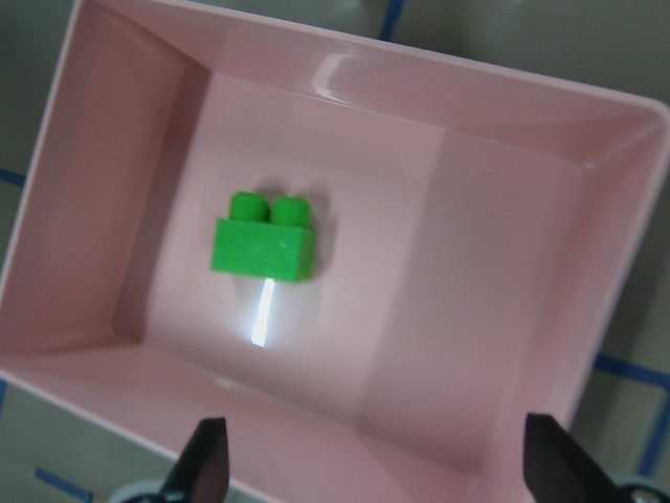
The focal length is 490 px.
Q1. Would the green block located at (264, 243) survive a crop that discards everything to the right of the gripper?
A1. yes

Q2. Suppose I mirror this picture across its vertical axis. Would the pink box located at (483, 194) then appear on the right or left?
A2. left

